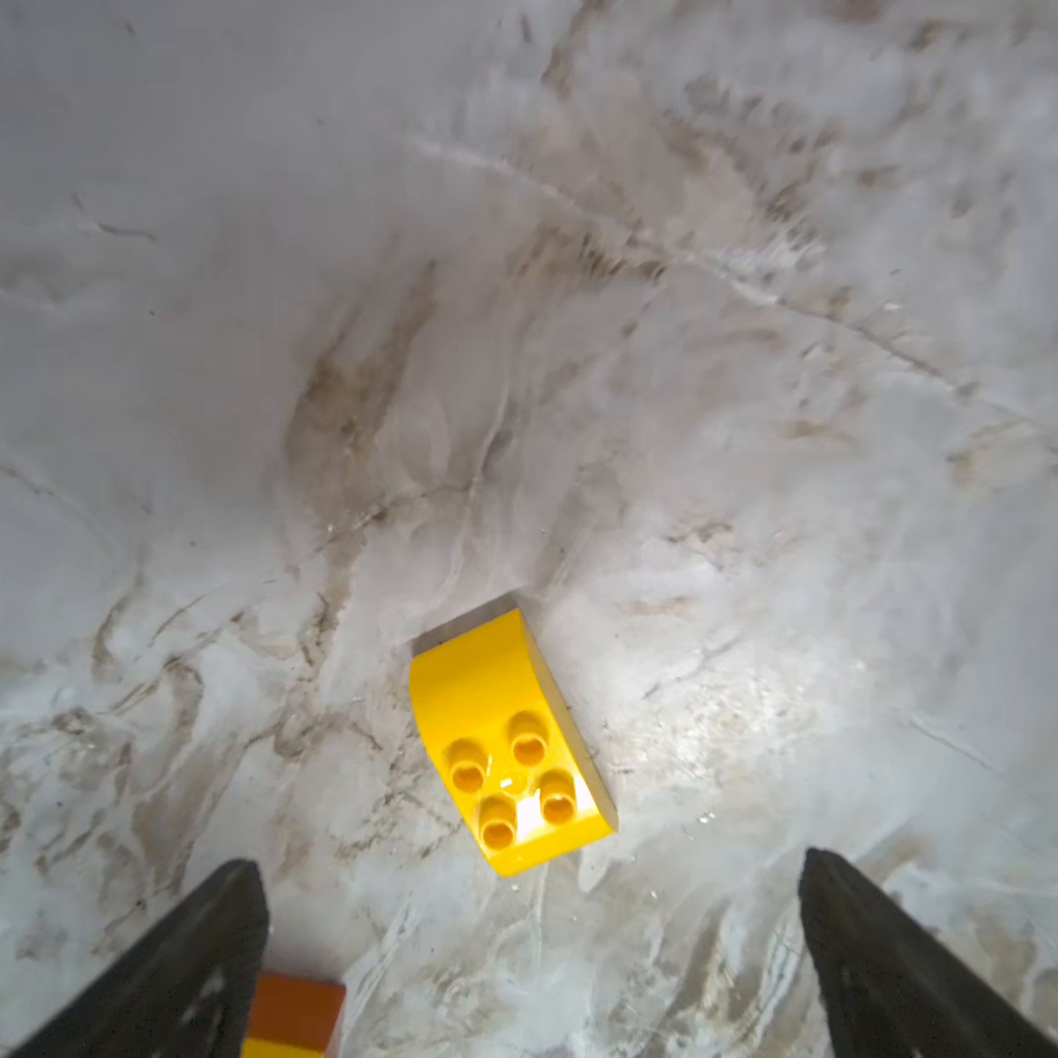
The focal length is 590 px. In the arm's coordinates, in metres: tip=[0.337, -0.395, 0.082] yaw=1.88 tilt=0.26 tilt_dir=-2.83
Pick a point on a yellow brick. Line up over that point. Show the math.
Yellow brick: at (508, 745)
Where the gripper would land: (532, 734)
Error right in the picture ≈ -0.006 m
Error up in the picture ≈ -0.003 m
Picture right, in the arm's axes = (cos(yaw), sin(yaw)) = (cos(1.88), sin(1.88)) = (-0.304, 0.953)
Picture up, in the arm's axes = (-sin(yaw), cos(yaw)) = (-0.953, -0.304)
Move = error right × picture right + error up × picture up = -0.006 × (-0.304, 0.953) + (-0.003) × (-0.953, -0.304) = (0.005, -0.005) m
Goal = tip + move = (0.337, -0.395) + (0.005, -0.005) = (0.342, -0.400) m
Distance to move = √(0.005² + (-0.005)²) = 0.007 m
Lined up already (within 0.02 m)? 0.007 < 0.02, so yes
